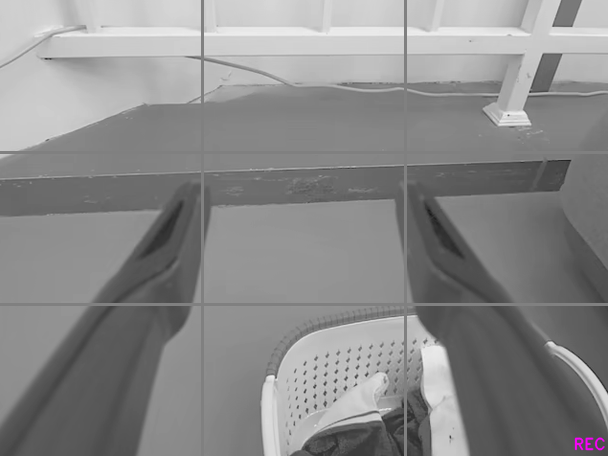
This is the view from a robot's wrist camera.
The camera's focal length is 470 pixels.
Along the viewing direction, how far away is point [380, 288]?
69.8 centimetres

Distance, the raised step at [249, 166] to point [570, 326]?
52.1 centimetres

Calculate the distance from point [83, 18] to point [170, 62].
22.3 centimetres

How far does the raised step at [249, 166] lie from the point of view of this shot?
78.1 centimetres

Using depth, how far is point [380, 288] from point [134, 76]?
60.2 centimetres

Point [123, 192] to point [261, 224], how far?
23.2 centimetres

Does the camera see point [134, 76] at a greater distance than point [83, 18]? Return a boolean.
True

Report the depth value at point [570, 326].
66.4 centimetres

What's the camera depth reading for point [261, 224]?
78.1 centimetres

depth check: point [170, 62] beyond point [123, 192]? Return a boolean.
True

